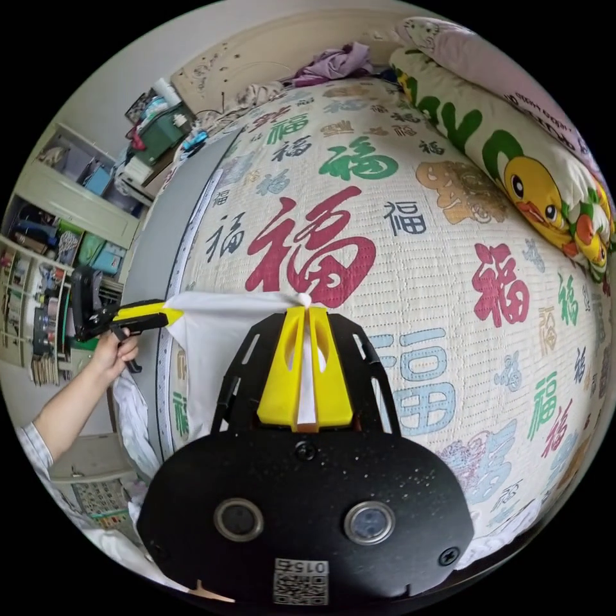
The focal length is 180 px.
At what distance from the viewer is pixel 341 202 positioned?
0.832 ft

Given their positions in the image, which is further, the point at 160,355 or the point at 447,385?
the point at 160,355

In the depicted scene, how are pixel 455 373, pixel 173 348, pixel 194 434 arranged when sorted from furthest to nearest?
1. pixel 173 348
2. pixel 194 434
3. pixel 455 373

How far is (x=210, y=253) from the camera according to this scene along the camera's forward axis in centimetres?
32.6

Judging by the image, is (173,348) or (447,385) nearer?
(447,385)

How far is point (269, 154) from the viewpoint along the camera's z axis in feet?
1.162

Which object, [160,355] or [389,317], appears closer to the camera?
[389,317]

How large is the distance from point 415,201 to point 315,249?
0.578 ft

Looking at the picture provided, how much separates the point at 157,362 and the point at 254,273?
1.054 feet

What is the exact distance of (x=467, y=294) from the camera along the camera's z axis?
173 mm

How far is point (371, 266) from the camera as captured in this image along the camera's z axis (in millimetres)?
219

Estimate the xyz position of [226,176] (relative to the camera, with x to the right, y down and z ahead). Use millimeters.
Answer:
(-229, -380, 397)

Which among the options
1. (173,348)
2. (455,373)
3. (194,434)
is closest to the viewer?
(455,373)

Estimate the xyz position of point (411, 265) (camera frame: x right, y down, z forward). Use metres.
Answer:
(0.133, -0.057, 0.203)

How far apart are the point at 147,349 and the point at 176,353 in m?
0.134

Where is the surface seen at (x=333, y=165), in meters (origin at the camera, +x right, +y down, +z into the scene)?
(0.052, -0.278, 0.277)

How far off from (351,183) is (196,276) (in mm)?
341

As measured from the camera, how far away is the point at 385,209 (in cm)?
22.9

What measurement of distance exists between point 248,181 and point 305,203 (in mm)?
199

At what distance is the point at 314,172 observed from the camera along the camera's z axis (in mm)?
287

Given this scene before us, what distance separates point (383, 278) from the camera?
21.1cm

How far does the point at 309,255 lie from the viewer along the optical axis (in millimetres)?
250

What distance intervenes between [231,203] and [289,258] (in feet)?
0.780
